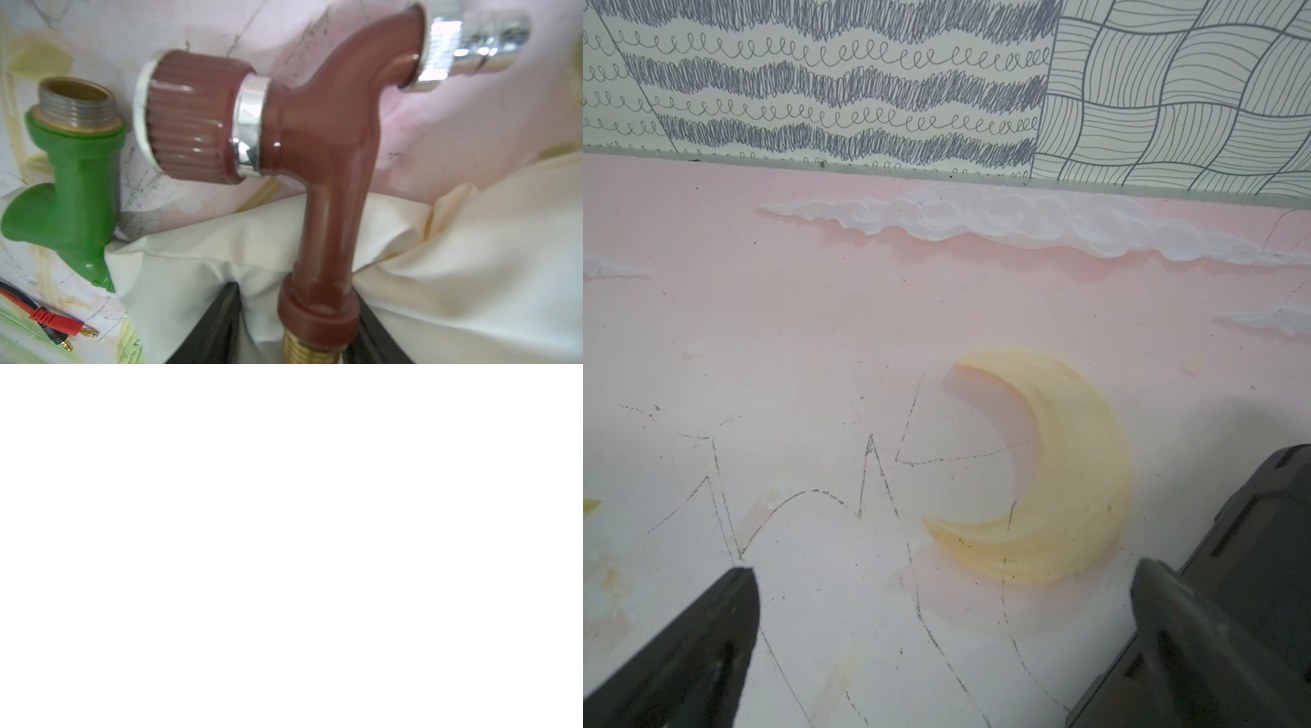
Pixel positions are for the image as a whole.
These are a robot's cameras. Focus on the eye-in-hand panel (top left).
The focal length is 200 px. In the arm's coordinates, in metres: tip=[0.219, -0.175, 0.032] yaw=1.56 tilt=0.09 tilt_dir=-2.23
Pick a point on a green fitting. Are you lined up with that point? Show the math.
Green fitting: pixel (69, 189)
Spot straight below the gripper: (291, 252)
Offset right in the image ~ -0.091 m
Offset up in the image ~ 0.047 m
Image right, in the arm's axes = (cos(yaw), sin(yaw)) = (cos(1.56), sin(1.56)) = (0.011, 1.000)
Image up, in the arm's axes = (-sin(yaw), cos(yaw)) = (-1.000, 0.011)
Move = offset right * image right + offset up * image up = -0.091 * (0.011, 1.000) + 0.047 * (-1.000, 0.011) = (-0.048, -0.090) m
New position = tip + move = (0.219, -0.175) + (-0.048, -0.090) = (0.171, -0.265) m
Length of the move = sqrt((-0.048)**2 + (-0.090)**2) = 0.102 m
Lined up (within 0.02 m)? 0.102 >= 0.02, so no
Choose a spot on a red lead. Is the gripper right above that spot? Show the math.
Red lead: pixel (56, 321)
Spot straight below the gripper: (291, 252)
Offset right in the image ~ -0.181 m
Offset up in the image ~ -0.075 m
Image right, in the arm's axes = (cos(yaw), sin(yaw)) = (cos(1.56), sin(1.56)) = (0.011, 1.000)
Image up, in the arm's axes = (-sin(yaw), cos(yaw)) = (-1.000, 0.011)
Move = offset right * image right + offset up * image up = -0.181 * (0.011, 1.000) + (-0.075) * (-1.000, 0.011) = (0.073, -0.182) m
New position = tip + move = (0.219, -0.175) + (0.073, -0.182) = (0.292, -0.357) m
Length of the move = sqrt(0.073**2 + (-0.182)**2) = 0.196 m
Lined up (within 0.02 m)? 0.196 >= 0.02, so no
